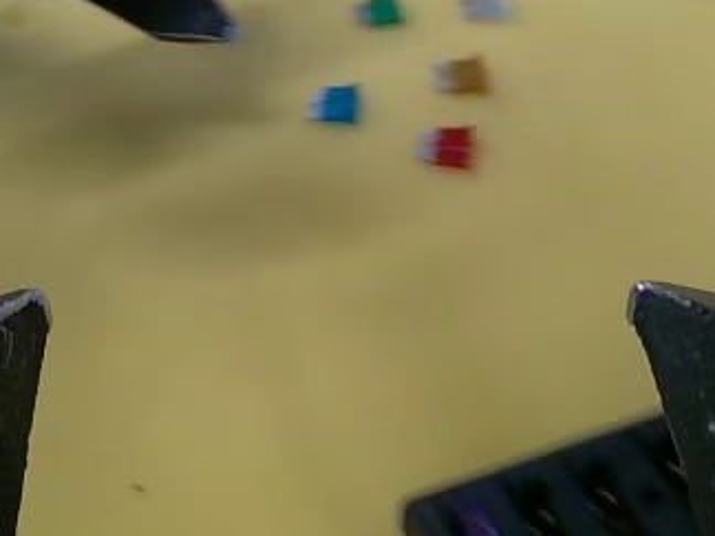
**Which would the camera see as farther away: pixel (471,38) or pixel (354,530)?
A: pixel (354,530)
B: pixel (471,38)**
B: pixel (471,38)

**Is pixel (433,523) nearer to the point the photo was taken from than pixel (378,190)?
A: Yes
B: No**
A: Yes

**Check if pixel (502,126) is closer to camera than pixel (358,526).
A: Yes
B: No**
B: No

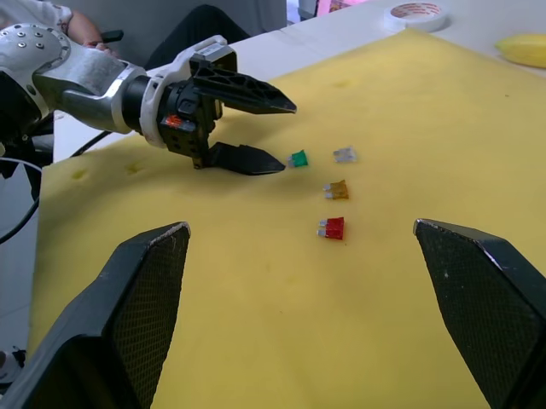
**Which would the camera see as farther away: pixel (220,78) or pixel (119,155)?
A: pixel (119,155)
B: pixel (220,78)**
A: pixel (119,155)

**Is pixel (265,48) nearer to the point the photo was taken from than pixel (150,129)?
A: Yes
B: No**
B: No

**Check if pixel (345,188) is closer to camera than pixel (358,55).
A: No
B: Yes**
B: Yes

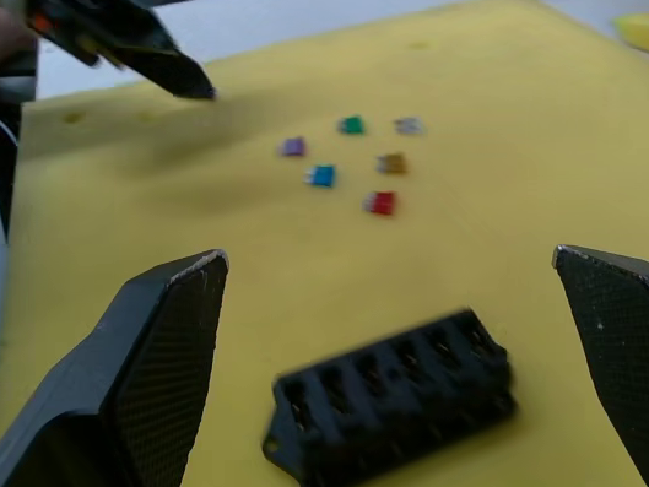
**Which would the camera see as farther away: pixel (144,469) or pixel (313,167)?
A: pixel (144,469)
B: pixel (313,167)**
B: pixel (313,167)

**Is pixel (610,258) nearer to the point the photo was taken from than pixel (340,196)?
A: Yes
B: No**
A: Yes

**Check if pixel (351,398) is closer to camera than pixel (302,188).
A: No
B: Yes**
B: Yes

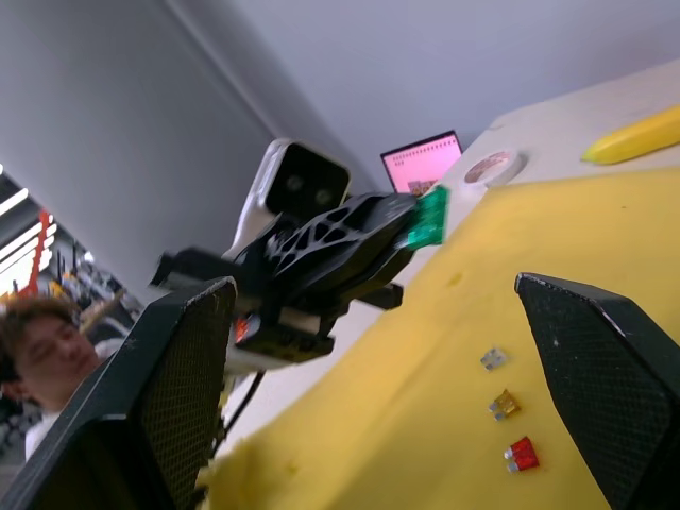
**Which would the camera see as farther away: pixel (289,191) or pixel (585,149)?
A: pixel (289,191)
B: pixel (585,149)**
B: pixel (585,149)

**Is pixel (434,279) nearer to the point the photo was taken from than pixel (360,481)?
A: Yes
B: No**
B: No

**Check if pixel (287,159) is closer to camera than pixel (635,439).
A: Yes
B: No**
B: No

